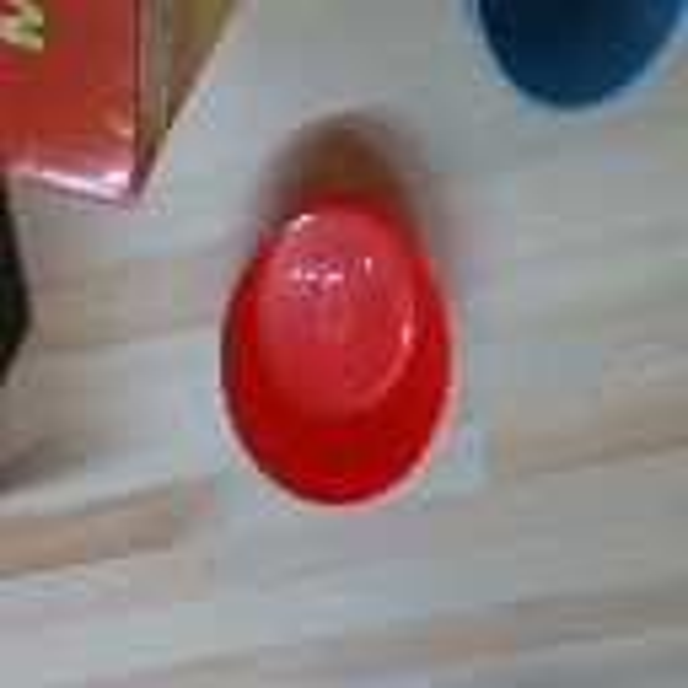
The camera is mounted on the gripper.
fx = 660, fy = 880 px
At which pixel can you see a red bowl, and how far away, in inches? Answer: (335,352), 14.4 inches
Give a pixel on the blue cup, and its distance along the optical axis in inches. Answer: (577,45), 10.1 inches
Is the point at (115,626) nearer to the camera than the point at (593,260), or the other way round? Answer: the point at (593,260)
